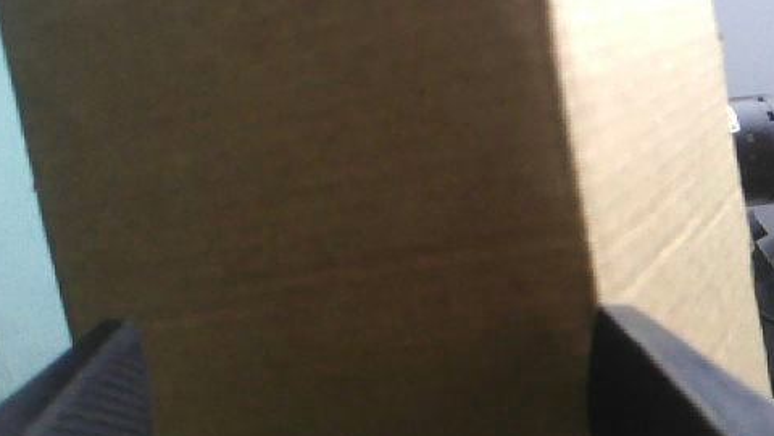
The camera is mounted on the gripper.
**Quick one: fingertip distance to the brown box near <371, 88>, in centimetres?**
About 4.3 cm straight-line.

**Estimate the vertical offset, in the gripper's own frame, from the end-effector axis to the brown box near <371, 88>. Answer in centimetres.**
Move 3.9 cm up.

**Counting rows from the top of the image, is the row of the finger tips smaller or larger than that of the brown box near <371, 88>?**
The row number is larger for the finger tips.

